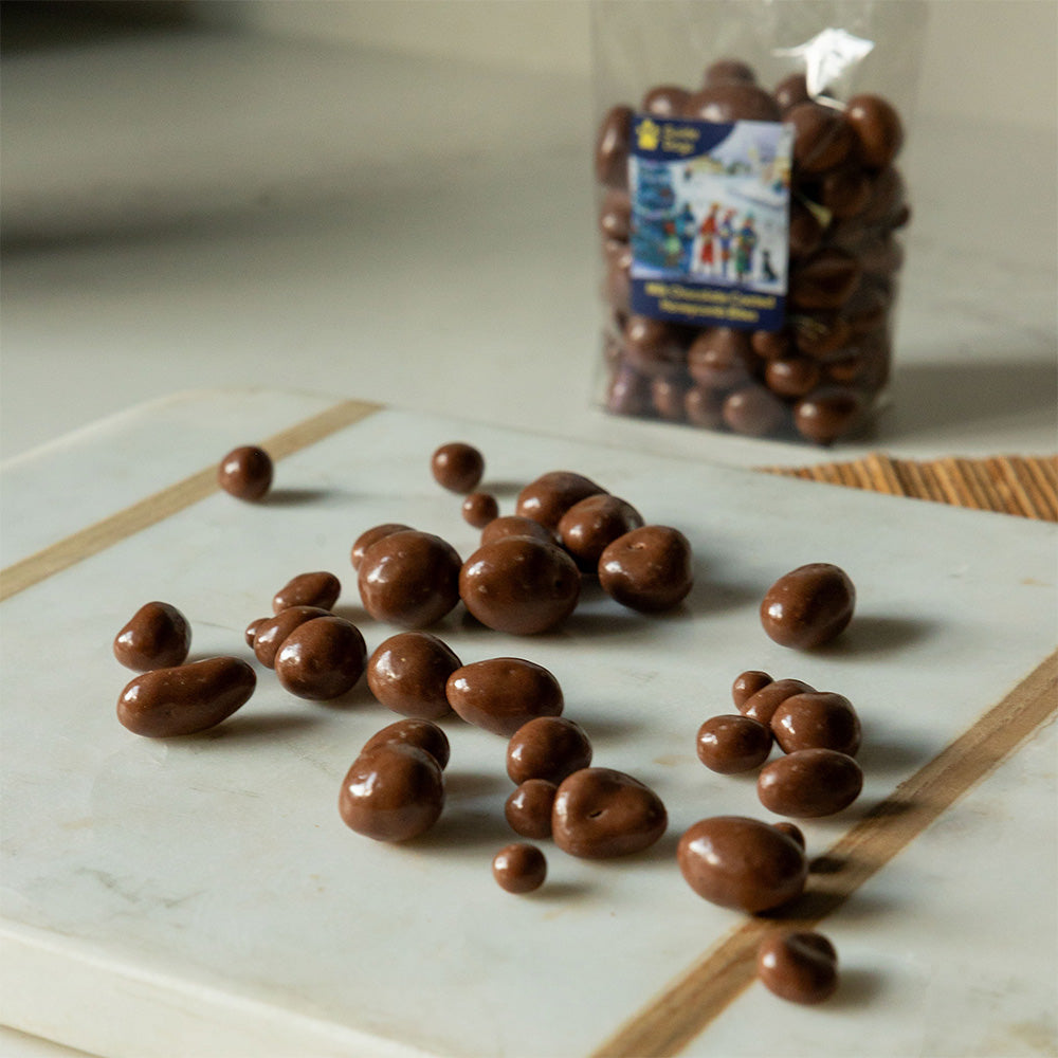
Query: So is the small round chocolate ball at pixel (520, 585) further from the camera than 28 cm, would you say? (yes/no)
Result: Yes
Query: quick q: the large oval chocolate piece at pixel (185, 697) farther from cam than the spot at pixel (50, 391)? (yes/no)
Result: No
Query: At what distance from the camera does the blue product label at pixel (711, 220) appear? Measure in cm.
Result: 70 cm
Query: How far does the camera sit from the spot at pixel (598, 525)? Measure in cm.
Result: 48 cm
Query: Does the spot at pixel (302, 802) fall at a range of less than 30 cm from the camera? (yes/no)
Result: No
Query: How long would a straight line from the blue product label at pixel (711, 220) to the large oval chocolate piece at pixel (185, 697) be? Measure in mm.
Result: 317 mm
